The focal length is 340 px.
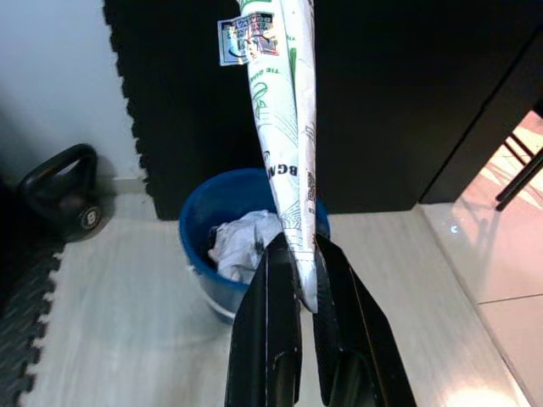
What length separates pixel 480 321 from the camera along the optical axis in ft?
3.078

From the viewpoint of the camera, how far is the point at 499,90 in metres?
0.832

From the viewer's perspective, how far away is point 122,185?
1.030 m

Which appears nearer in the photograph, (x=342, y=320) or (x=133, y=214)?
(x=342, y=320)

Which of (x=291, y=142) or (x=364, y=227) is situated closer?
(x=291, y=142)

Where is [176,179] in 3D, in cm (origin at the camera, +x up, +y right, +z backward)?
(4.9, -24.3, -88.5)

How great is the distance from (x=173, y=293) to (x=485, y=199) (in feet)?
3.681

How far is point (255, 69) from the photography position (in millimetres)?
114

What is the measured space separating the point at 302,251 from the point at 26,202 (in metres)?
0.880

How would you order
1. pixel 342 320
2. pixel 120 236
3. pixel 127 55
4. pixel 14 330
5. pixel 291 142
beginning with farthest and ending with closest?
pixel 120 236 > pixel 14 330 > pixel 127 55 > pixel 291 142 > pixel 342 320

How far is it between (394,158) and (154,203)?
67.0cm

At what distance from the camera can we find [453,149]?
0.975 metres

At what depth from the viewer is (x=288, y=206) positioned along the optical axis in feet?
0.306

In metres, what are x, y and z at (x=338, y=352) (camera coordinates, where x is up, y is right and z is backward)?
(-0.031, 0.013, -0.068)

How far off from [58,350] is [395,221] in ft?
3.249

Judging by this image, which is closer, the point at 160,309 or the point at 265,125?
the point at 265,125

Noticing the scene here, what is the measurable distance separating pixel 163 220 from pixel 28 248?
0.339m

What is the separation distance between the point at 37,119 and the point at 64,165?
15.9cm

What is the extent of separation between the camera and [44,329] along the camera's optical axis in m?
0.786

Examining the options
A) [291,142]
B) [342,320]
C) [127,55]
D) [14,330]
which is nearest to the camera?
[342,320]

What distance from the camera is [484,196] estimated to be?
126.1 cm

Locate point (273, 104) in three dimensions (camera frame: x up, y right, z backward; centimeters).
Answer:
(2.9, 0.1, -10.8)

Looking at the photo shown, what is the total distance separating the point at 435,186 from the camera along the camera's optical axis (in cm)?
109.8
